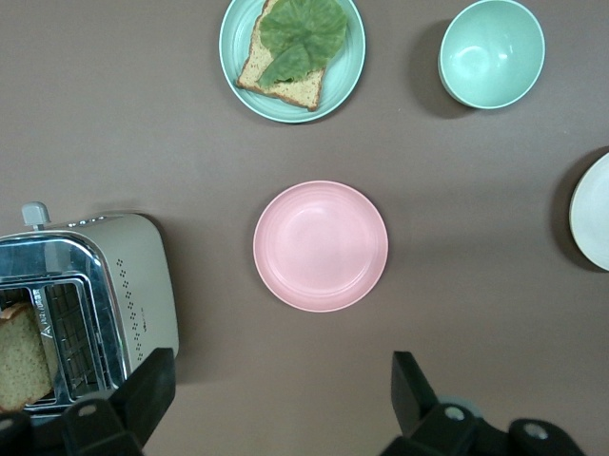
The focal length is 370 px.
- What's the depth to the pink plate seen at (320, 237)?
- It's roughly 56.1 cm from the lens.
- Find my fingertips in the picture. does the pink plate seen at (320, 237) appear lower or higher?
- The pink plate seen at (320, 237) is higher in the picture.
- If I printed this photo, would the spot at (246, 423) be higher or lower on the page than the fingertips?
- The spot at (246, 423) is lower in the photo.
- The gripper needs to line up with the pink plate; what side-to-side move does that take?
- Close to 2.9 cm to the right.
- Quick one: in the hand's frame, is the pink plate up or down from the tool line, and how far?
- Estimate: 2.0 cm up.
